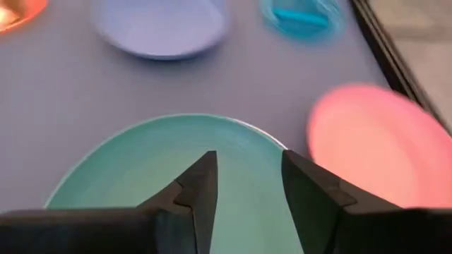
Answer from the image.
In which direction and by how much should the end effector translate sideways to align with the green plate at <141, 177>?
9.3 cm to the left.

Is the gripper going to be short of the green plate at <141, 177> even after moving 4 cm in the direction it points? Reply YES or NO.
YES.

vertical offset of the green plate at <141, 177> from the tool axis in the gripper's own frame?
Looks like 6.8 cm down.

